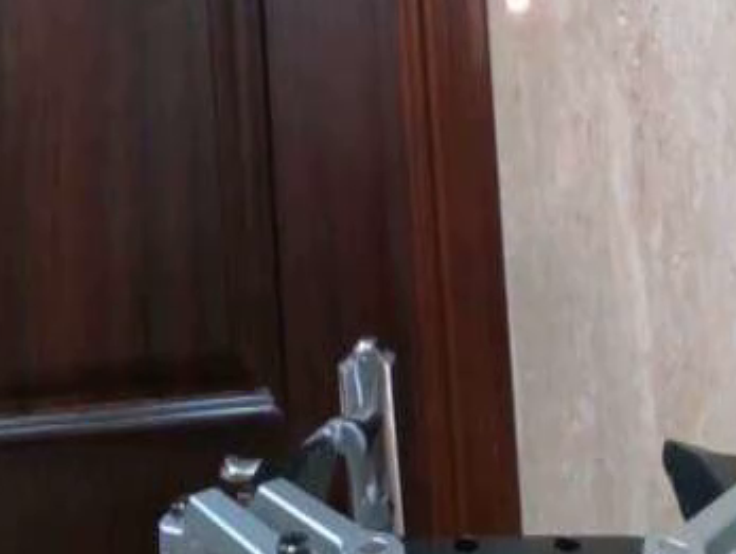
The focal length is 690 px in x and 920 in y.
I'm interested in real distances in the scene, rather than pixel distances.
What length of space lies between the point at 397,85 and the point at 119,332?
0.30m

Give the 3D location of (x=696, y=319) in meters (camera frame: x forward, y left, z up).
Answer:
(0.386, -0.194, -0.019)

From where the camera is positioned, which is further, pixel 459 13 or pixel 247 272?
pixel 247 272

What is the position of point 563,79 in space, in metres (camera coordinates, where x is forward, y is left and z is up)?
(0.401, -0.118, 0.090)

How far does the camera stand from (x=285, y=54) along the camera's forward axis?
1.799 ft

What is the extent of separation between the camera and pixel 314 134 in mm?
544

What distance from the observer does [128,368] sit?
0.59 metres

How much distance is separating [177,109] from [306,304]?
0.16 m

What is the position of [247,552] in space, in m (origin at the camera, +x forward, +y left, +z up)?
(0.138, 0.022, -0.039)

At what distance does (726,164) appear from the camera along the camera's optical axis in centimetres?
37.8

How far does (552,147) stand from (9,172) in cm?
45.8

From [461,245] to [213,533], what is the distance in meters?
0.28

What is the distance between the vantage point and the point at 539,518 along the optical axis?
41.4cm

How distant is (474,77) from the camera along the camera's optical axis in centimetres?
39.6

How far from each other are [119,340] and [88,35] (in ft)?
0.62

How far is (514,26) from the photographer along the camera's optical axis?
0.41 metres

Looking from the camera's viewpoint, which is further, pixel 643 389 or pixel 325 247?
pixel 325 247

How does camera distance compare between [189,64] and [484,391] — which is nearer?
[484,391]

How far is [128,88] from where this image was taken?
0.58 meters

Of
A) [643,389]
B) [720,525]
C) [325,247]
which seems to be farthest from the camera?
[325,247]

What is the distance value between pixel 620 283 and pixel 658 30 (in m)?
0.12

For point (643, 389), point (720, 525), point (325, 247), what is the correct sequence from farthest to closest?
1. point (325, 247)
2. point (643, 389)
3. point (720, 525)

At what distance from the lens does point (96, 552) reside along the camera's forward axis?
60.2 centimetres
